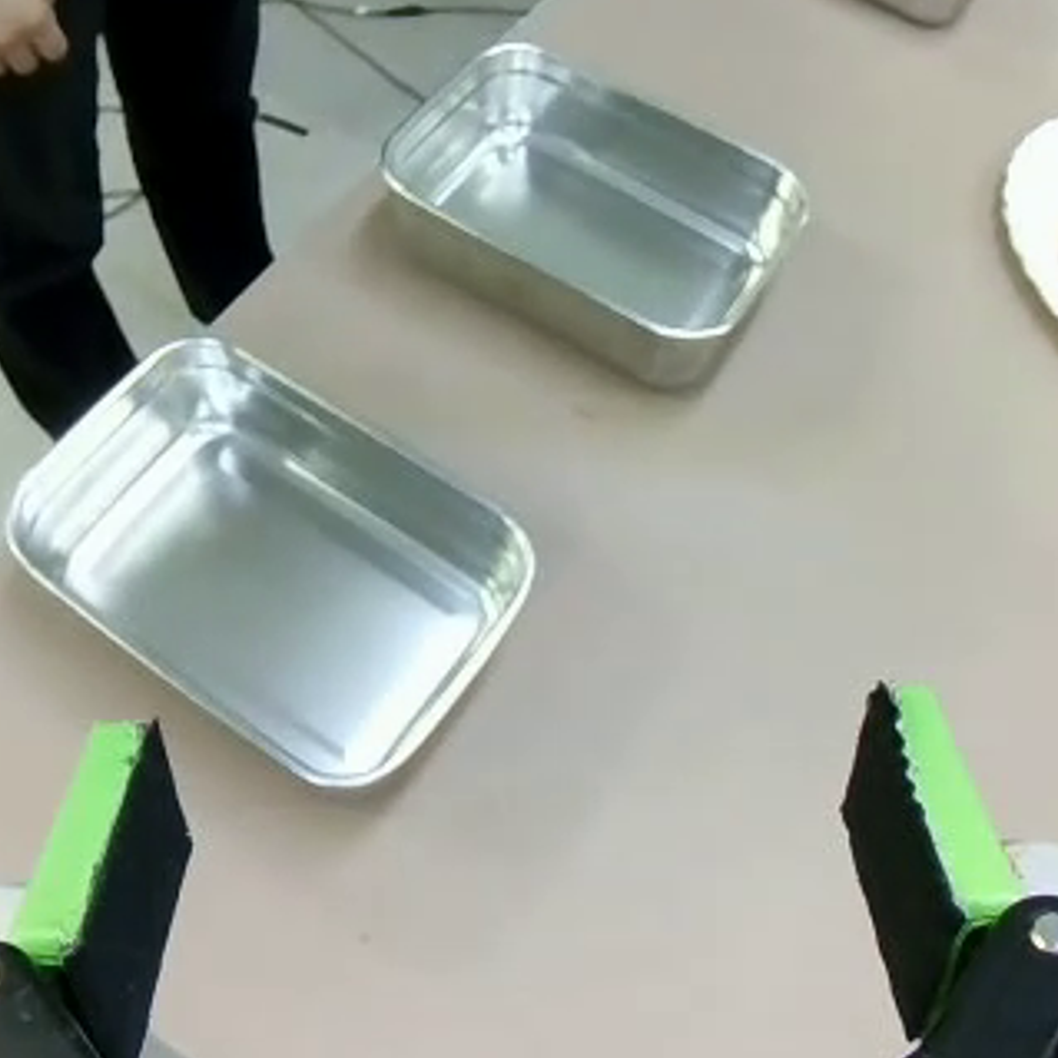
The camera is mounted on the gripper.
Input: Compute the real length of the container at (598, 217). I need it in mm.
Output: 190 mm
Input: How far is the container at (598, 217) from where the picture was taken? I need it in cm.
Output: 62 cm
